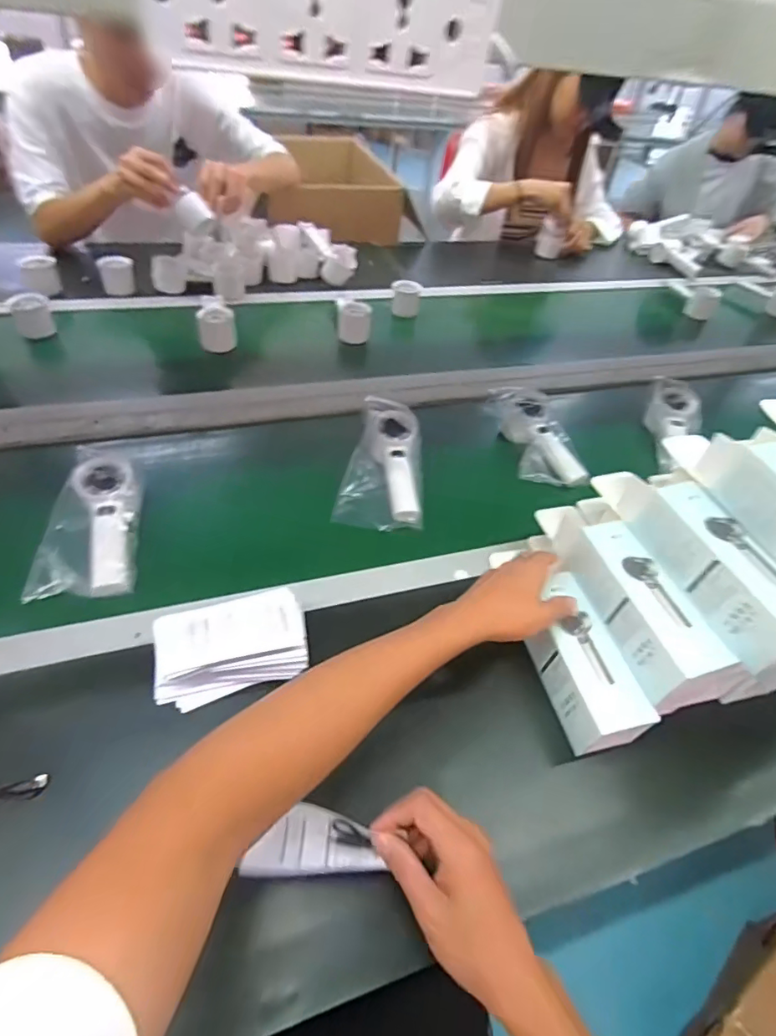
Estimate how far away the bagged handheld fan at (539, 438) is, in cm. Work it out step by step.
Endpoints: (507, 389), (560, 486)
Actual span ≈ 16.4 cm
Span in pixels = √((560 - 507)² + (486 - 389)²) = 111 px
Focal length ≈ 510 px
Depth = focal length · actual span / span in pixels = 510 · 16.4 / 111 = 75.4 cm
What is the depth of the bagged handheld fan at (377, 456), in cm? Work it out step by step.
Endpoints: (378, 397), (378, 531)
Actual span ≈ 17.8 cm
Span in pixels = 531 - 397 = 134 px
Depth = focal length · actual span / span in pixels = 510 · 17.8 / 134 = 67.7 cm
